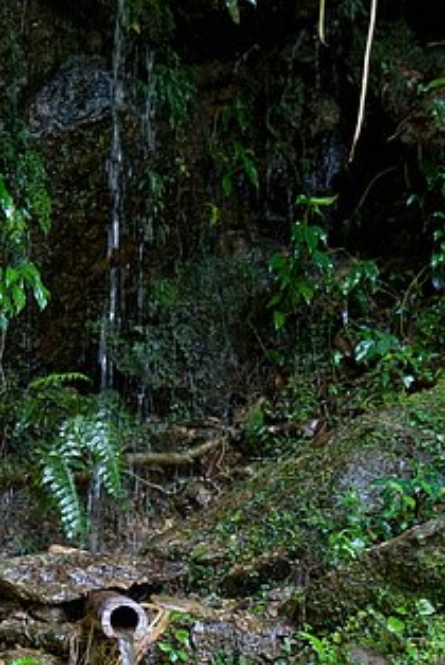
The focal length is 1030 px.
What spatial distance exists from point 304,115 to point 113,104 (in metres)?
1.43

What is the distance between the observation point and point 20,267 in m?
6.81

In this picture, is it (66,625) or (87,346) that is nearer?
(66,625)

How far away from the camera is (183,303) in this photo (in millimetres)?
7726

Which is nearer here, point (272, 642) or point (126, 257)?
point (272, 642)

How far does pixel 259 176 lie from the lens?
8062 millimetres

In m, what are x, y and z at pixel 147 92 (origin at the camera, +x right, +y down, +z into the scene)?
(-0.57, -1.77, 7.81)

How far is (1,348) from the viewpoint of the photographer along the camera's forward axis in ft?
23.9

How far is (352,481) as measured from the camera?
5301 millimetres

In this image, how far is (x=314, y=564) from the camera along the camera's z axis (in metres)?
4.82

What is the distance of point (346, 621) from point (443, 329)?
2790 mm

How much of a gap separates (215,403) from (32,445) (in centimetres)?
139

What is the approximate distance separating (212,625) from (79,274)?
3.81 metres

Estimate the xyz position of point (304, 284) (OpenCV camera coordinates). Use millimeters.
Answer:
(557, -322, 7316)

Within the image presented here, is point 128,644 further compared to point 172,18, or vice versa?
point 172,18

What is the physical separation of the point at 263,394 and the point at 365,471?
6.46 feet

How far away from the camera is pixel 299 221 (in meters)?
8.01

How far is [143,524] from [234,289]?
2.05 m

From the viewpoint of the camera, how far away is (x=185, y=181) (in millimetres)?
7891

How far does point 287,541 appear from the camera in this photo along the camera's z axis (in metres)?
5.08

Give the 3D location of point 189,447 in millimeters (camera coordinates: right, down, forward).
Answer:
(-227, 796, 7072)
